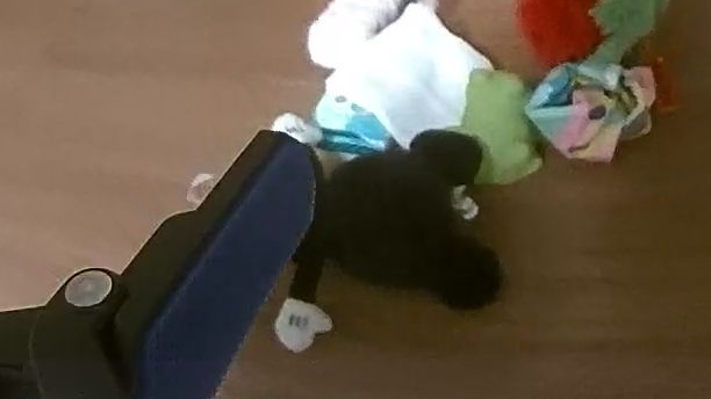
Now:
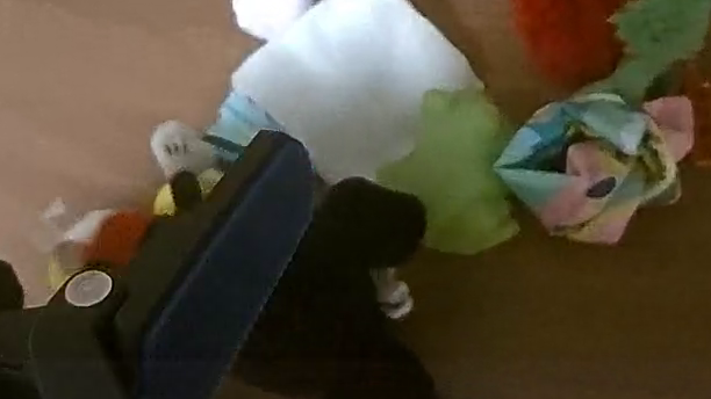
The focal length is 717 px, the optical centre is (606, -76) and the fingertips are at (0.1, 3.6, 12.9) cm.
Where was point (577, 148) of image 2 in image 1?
[579, 91]
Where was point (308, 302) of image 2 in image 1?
[402, 213]
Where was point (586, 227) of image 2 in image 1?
[589, 146]
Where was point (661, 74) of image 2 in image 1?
[628, 51]
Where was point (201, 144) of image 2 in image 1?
[310, 128]
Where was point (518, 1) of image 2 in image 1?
[523, 17]
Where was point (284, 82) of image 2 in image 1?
[363, 84]
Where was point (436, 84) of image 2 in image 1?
[475, 68]
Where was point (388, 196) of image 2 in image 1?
[456, 136]
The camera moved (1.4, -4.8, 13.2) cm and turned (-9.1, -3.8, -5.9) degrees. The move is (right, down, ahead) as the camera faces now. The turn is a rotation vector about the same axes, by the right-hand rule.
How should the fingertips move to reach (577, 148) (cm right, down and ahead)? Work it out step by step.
Match in image 1: (579, 91)
Lens distortion: small
Without the rotation = (579, 91) rotated by (9.1, 3.8, 5.9) degrees = (616, -27)
Parallax in y = -27 - 148 = -175 px
Pixels from centre = -27 - (-76) = 49 px
Depth = (focal length * move down - pixels from centre * move ahead) / parallax = (717 * (-4.8) - 49 * 13.2) / (-175) = (-3441.6 - 646.8) / (-175) = -4088.4 / (-175) = 23.4 cm
Right of the camera: about -1.0 cm
Down from the camera: about 7.6 cm
From the fingertips = (right, down, depth) - fingertips = (-1.0, 7.6, 23.4) - (0.1, 3.6, 12.9) = (-1.1, 4.0, 10.5) cm
Would the fingertips close on that exact spot? no
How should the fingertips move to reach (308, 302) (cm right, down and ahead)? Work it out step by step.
Match in image 1: (402, 213)
Lens distortion: too large to triangulate
Estimated depth: about 18.3 cm
Right of the camera: about -9.1 cm
Down from the camera: about 11.6 cm
From the fingertips = (right, down, depth) - fingertips = (-9.1, 11.6, 18.3) - (0.1, 3.6, 12.9) = (-9.2, 8.0, 5.4) cm
Would the fingertips close on that exact spot? no
